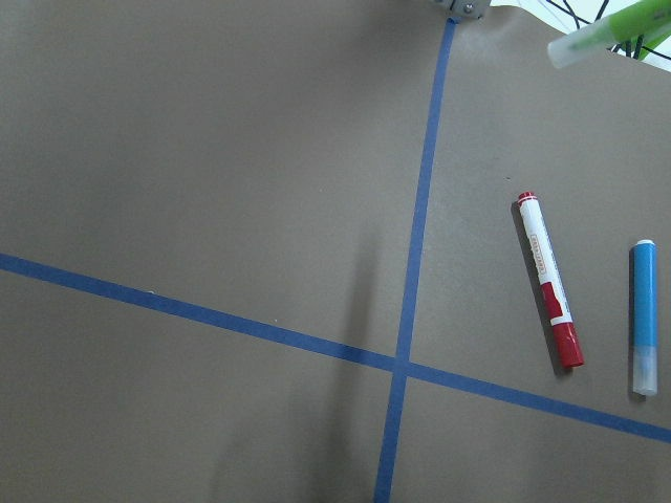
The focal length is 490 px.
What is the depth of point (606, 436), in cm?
34.2
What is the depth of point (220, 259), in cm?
33.5
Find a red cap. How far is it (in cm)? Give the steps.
Pixel: (564, 332)
Endpoints: (561, 322), (573, 366)
Apparent size = √((573 − 561)² + (366 − 322)²) = 46 px
Physical size ≈ 3.2 cm
Distance = focal length × physical size / apparent size = 490 × 3.2 / 46 = 34.1 cm
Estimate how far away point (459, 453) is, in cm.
31.5
